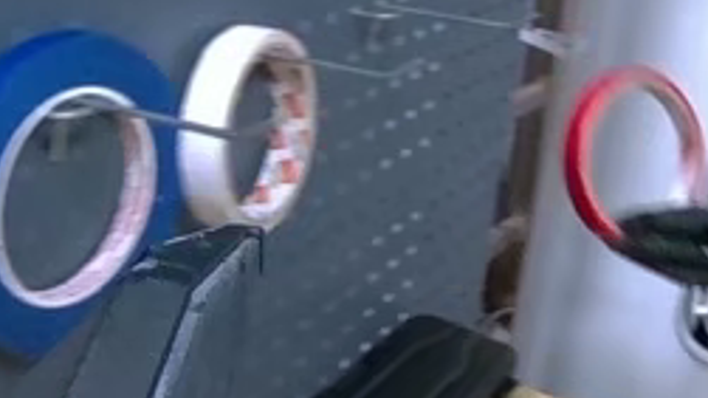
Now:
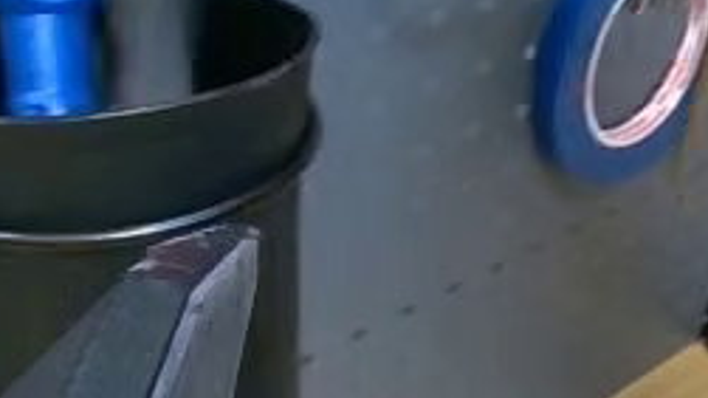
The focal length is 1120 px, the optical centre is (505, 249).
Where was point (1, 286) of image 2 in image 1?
out of view
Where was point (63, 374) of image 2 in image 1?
on the gripper
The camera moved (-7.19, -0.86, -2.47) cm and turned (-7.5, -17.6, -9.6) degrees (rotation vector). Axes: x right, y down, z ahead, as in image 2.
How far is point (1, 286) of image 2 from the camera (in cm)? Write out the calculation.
Match in image 1: out of view, so can't triangulate
Depth by eye: about 18.2 cm
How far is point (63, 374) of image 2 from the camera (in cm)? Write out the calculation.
Match in image 1: it moves with the camera, so can't triangulate
Depth by eye: about 8.9 cm
